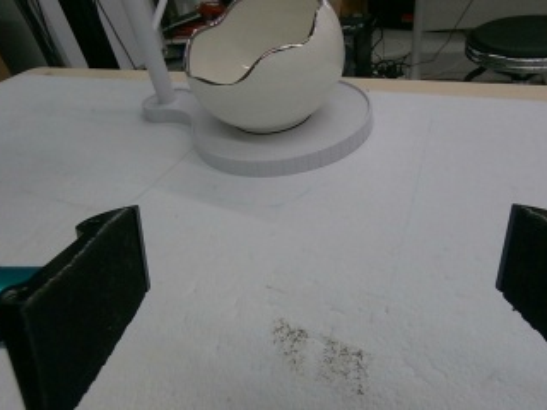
the spot at x=505, y=128 depth from viewpoint = 29.8 centimetres
the spot at x=57, y=296 depth from viewpoint = 6.1 centimetres
the spot at x=228, y=140 depth from viewpoint = 31.9 centimetres
the spot at x=505, y=345 depth from viewpoint = 16.5 centimetres
